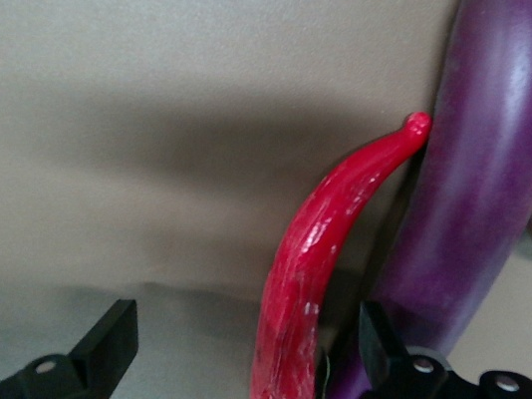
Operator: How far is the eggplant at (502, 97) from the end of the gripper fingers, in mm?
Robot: 125 mm.
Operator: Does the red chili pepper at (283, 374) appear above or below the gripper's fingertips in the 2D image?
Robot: Below.
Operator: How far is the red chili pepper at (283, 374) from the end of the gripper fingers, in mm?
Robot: 29 mm.
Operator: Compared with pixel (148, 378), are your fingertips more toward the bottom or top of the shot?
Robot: Top.
